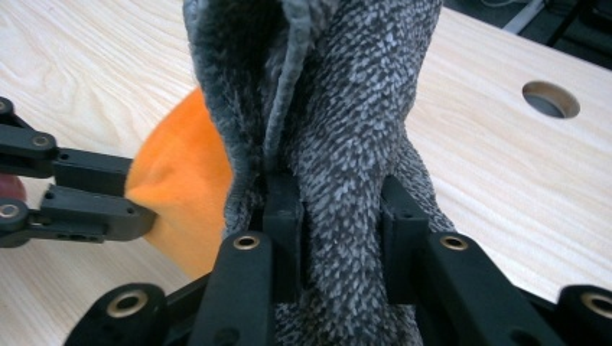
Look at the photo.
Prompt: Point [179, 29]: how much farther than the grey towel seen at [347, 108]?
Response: about 24.2 centimeters

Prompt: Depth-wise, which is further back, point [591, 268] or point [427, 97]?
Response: point [427, 97]

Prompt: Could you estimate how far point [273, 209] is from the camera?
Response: about 7.3 centimeters

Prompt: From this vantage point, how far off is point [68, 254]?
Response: about 18.9 centimeters

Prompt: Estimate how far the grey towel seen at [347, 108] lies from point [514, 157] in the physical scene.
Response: about 23.3 centimeters

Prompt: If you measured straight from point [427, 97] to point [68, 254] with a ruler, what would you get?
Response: about 29.4 centimeters

